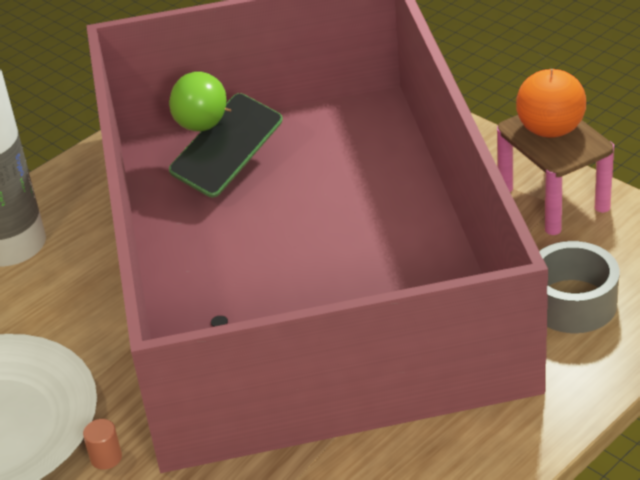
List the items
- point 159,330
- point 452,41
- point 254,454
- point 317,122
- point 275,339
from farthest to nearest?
1. point 452,41
2. point 317,122
3. point 159,330
4. point 254,454
5. point 275,339

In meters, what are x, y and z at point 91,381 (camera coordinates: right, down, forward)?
(-0.240, 0.149, 1.519)

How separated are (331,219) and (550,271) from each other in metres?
0.280

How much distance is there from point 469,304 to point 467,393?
121mm

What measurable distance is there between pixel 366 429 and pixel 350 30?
0.608m

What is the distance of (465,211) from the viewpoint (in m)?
1.653

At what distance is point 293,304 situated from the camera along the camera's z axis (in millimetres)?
1614

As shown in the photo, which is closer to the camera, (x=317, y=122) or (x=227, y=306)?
(x=227, y=306)

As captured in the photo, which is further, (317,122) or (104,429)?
(317,122)

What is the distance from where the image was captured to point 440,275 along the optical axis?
5.347 ft

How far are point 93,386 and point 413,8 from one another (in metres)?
0.609

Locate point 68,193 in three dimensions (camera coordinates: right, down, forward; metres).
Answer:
(-0.316, -0.058, 1.815)

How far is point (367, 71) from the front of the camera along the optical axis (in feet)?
6.243

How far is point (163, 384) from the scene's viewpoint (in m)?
1.369

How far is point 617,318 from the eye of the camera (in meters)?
1.557

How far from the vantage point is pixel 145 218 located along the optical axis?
5.763ft

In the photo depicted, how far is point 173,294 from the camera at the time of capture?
1.645m
